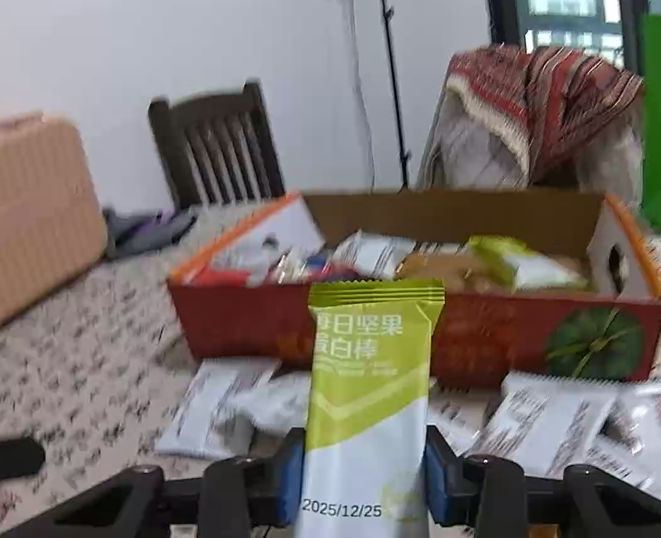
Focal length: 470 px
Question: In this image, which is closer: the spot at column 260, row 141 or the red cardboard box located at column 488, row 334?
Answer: The red cardboard box located at column 488, row 334

